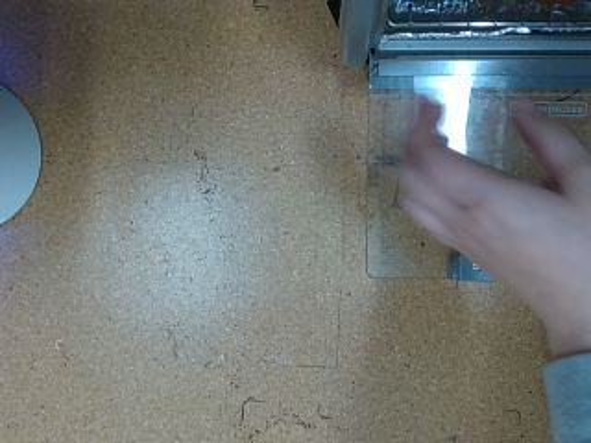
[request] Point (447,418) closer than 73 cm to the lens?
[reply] yes
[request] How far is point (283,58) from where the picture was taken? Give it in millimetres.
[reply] around 513 mm
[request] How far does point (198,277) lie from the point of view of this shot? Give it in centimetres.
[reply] around 52.1 cm
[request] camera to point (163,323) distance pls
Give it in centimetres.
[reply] around 52.3 cm
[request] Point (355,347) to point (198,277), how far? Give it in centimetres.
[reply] around 15.9 cm
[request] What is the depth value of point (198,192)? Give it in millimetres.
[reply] around 519 mm
